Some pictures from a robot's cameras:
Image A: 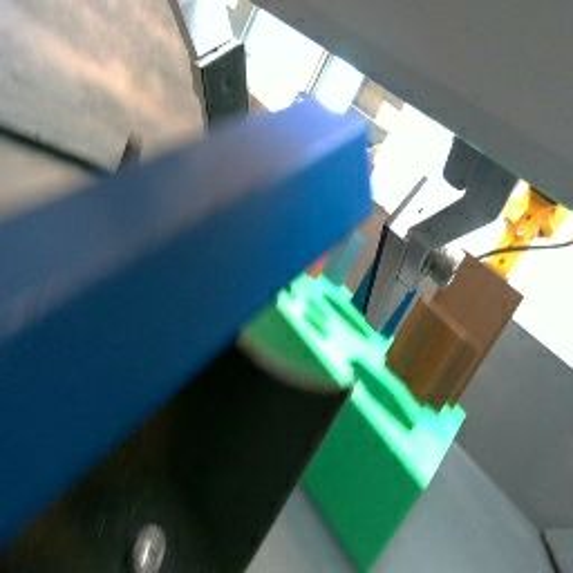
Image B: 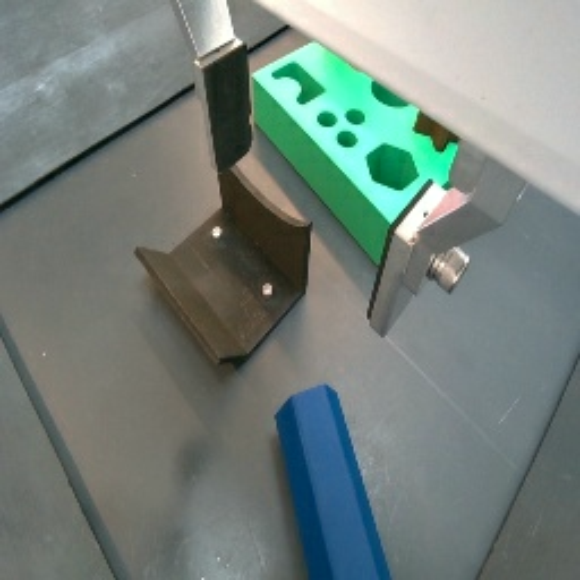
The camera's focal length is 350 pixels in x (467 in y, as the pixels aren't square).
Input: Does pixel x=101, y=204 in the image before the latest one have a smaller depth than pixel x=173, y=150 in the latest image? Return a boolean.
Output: true
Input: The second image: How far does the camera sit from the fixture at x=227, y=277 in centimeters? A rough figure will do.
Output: 34 cm
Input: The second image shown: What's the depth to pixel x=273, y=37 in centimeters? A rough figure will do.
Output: 55 cm
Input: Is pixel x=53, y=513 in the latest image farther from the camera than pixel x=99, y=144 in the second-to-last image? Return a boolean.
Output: false
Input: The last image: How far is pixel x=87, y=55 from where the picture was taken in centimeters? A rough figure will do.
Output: 42 cm
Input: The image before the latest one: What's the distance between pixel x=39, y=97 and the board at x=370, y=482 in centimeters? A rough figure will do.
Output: 33 cm
